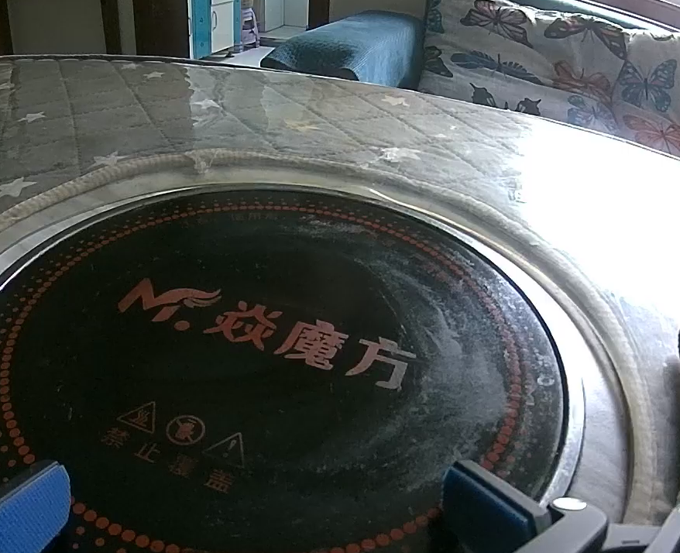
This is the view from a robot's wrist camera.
Input: Which is farther away in this picture, pixel 385,444 or pixel 473,126? Reply in plain English.
Output: Depth comparison of pixel 385,444 and pixel 473,126: the farther is pixel 473,126.
Input: nearer the camera? pixel 260,176 or pixel 515,307
Reply in plain English.
Output: Of pixel 515,307 and pixel 260,176, the one nearer the lens is pixel 515,307.
Input: Could you estimate how far pixel 597,253 is from the camera? Reply in plain English.
Output: The estimated depth of pixel 597,253 from the camera is 29.8 cm.
Input: how far is pixel 56,375 from pixel 385,444 in real life
Reply in plain English.
Output: distance from pixel 385,444 to pixel 56,375 is roughly 11.5 cm
Input: What distance separates pixel 56,375 from the camera? Reply in plain English.
Output: The camera depth at pixel 56,375 is 18.3 cm.
Input: Determine the distance from pixel 260,176 to pixel 473,126. Reply in plain English.
Output: Straight-line distance, pixel 260,176 to pixel 473,126: 20.1 cm.
Input: Give me the depth of pixel 263,15. Reply in plain English.
Output: Pixel 263,15 lies at roughly 379.7 cm from the camera.
Input: Find the real distance, not the image one, between pixel 263,15 and pixel 515,307. Reply in plain English.
Output: The distance of pixel 263,15 from pixel 515,307 is about 405.9 cm.
